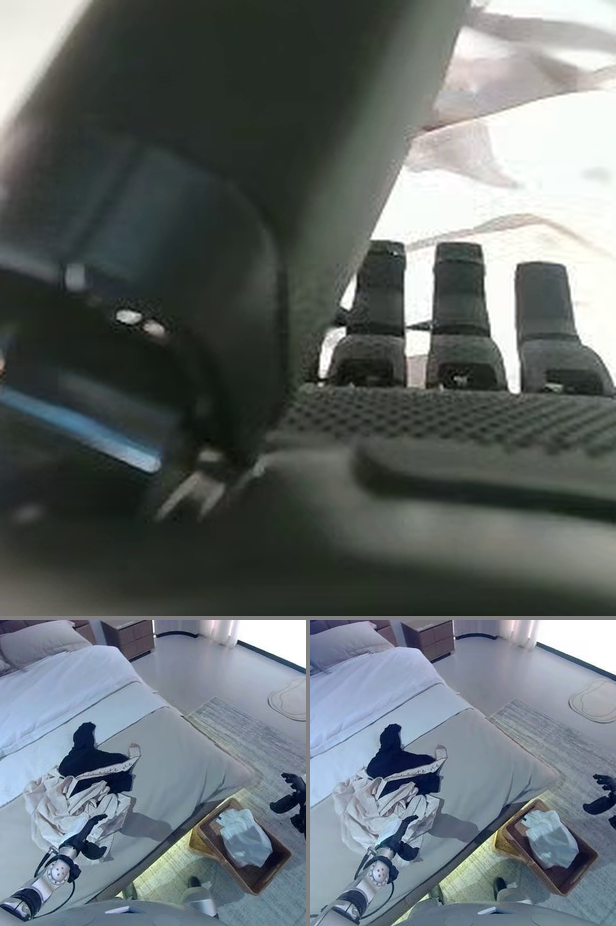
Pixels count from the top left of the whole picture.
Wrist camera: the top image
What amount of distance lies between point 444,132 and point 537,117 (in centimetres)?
3.5

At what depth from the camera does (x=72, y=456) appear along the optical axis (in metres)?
0.05

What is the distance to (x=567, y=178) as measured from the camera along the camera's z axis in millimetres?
236

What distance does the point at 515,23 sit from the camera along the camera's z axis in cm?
24.1

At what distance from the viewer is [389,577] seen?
4.6 centimetres

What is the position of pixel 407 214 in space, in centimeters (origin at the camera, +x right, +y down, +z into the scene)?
(4.0, -3.7, 25.6)

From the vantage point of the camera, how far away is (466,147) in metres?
0.24

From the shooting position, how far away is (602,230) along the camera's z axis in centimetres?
24.2

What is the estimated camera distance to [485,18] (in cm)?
24.7

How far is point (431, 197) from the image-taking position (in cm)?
25.0

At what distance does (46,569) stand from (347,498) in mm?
21

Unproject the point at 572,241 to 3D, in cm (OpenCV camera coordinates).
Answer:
(10.3, -2.6, 24.8)

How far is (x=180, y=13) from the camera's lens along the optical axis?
46 mm

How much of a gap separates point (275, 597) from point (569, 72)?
23.7cm

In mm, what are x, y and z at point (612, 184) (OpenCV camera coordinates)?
(113, -45, 233)
